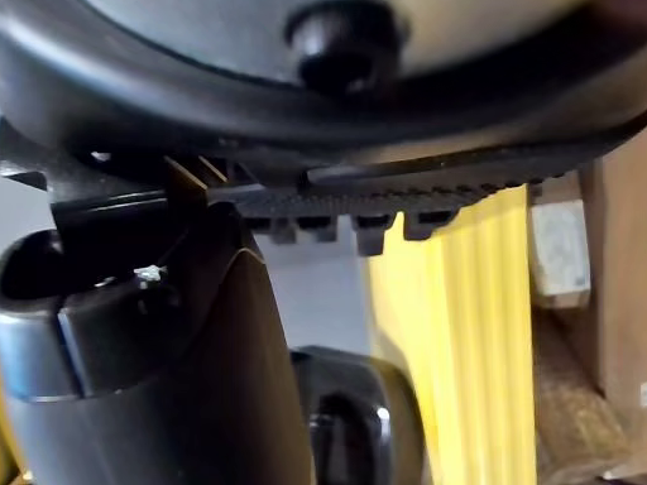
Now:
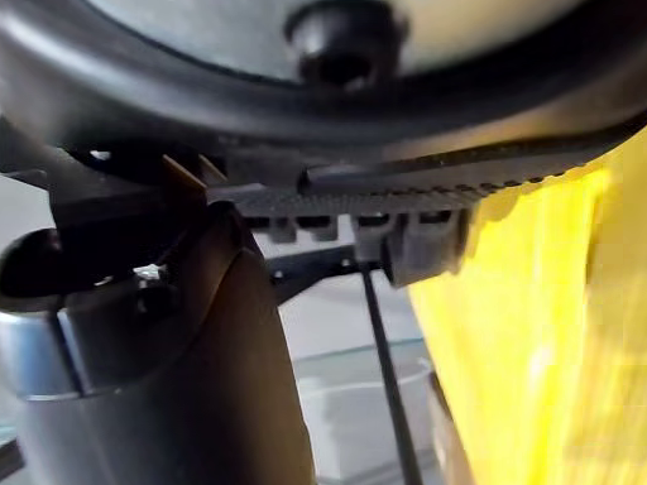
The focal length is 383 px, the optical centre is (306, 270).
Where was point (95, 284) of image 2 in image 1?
on the gripper
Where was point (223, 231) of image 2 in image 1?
on the gripper
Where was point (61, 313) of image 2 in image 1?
on the gripper
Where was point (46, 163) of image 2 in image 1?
on the gripper
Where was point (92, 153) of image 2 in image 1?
on the gripper
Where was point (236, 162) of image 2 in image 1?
on the gripper
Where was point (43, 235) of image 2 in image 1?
on the gripper
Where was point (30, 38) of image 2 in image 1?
on the gripper
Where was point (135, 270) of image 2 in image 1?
on the gripper
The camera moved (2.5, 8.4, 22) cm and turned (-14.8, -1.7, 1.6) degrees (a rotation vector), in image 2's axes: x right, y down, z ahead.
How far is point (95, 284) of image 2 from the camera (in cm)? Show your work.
In image 1: it moves with the camera, so can't triangulate
Estimated depth ≈ 5.2 cm
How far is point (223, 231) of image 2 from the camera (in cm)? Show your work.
In image 1: it moves with the camera, so can't triangulate
Estimated depth ≈ 7.1 cm
